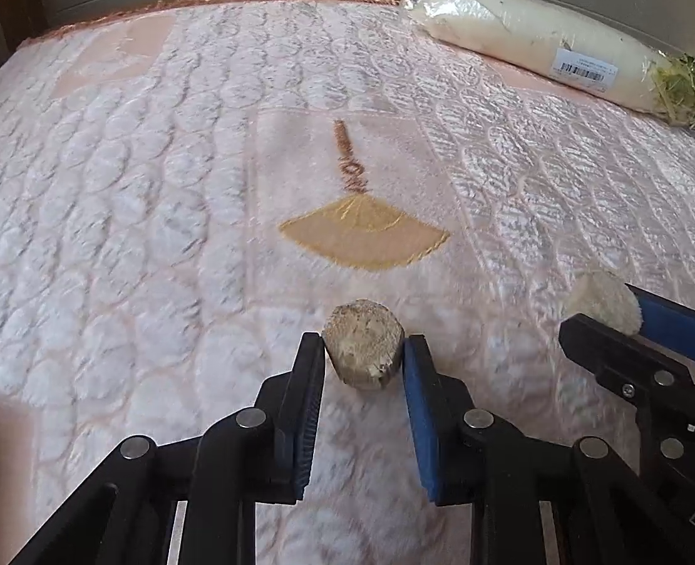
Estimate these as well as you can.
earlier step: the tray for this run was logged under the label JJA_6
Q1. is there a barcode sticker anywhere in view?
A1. yes, there's a white sticker with a barcode at the top right.

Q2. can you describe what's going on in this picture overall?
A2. a black gripper is holding a small, roundish beige piece over a pale quilted cover with a stitched design on it. part of another gripper with a pale lump at its tip shows on the right, and a long white vegetable in clear plastic lies at the back.

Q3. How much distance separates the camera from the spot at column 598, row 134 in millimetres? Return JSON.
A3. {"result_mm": 244}

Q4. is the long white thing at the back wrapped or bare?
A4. wrapped in clear plastic

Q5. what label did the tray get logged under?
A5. JJA_6

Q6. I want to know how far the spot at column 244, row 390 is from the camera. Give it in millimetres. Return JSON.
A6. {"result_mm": 135}

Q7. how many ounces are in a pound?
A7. there are 16 ounces in a pound.

